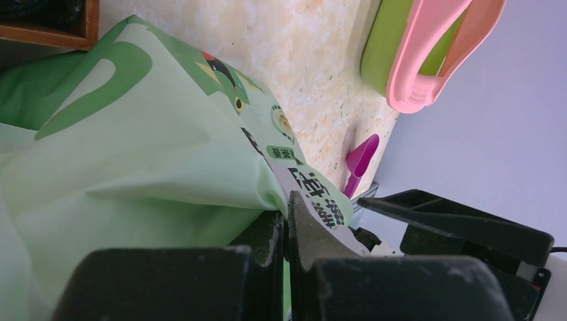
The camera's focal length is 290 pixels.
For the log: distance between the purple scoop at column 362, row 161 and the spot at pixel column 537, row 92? About 47.9 cm.
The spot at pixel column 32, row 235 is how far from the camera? About 8.9 cm.
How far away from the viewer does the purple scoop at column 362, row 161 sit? About 67.0 cm.
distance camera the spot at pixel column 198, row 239 About 11.5 cm.
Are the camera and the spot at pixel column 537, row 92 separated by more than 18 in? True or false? True.
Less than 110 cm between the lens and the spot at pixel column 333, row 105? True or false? True.
